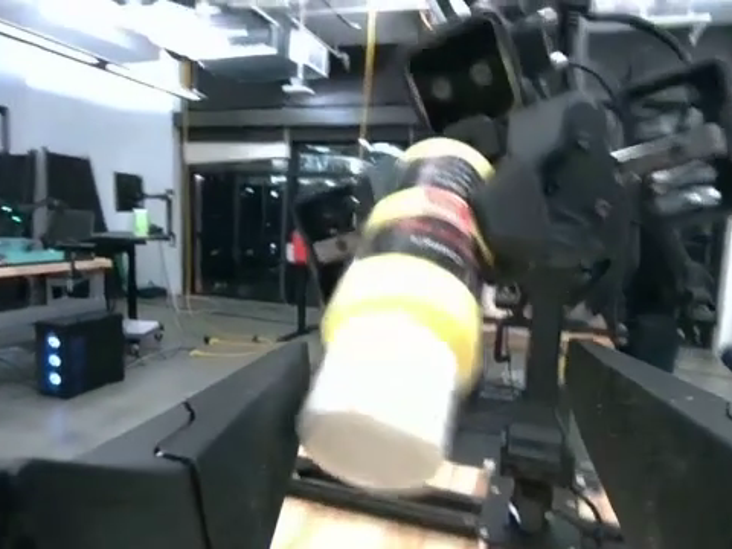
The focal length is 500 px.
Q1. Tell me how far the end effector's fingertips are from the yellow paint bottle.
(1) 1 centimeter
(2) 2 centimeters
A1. (2) 2 centimeters

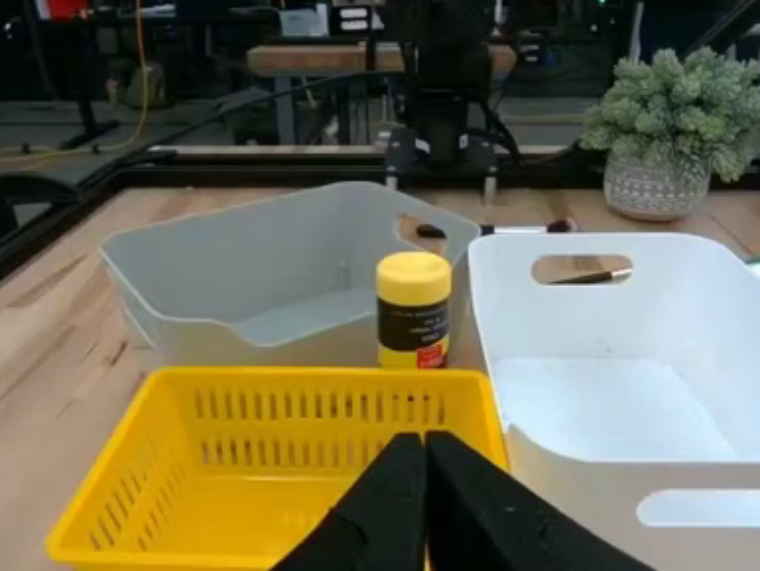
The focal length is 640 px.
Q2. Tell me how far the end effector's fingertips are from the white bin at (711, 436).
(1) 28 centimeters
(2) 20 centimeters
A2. (1) 28 centimeters

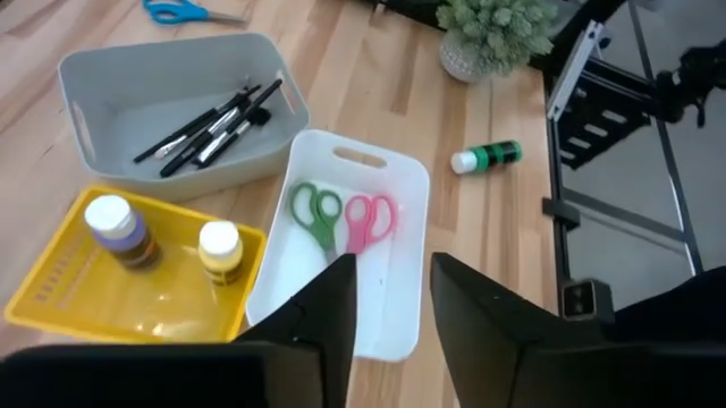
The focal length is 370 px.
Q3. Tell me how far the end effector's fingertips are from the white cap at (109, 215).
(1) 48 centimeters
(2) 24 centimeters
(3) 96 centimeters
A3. (2) 24 centimeters

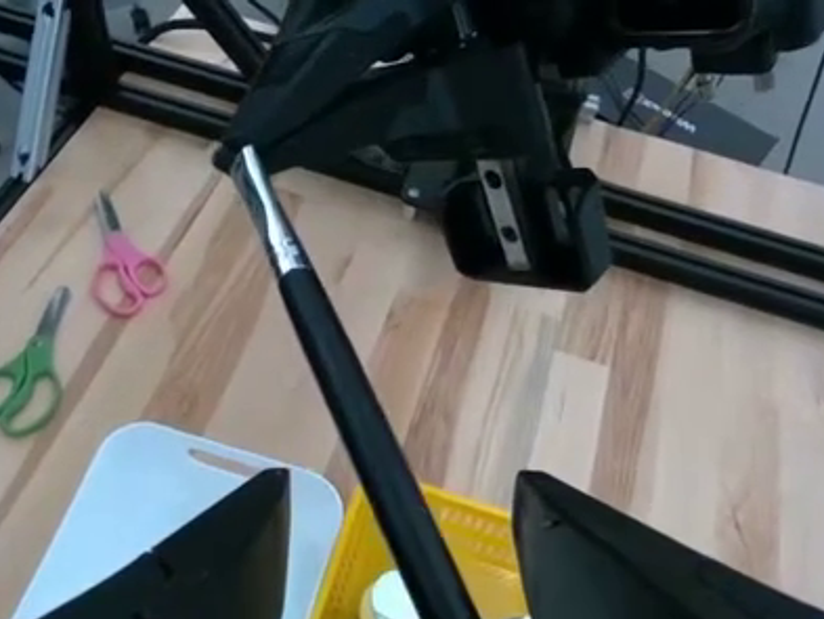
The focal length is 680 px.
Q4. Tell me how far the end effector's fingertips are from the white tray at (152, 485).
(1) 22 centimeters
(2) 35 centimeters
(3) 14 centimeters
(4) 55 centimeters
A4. (2) 35 centimeters

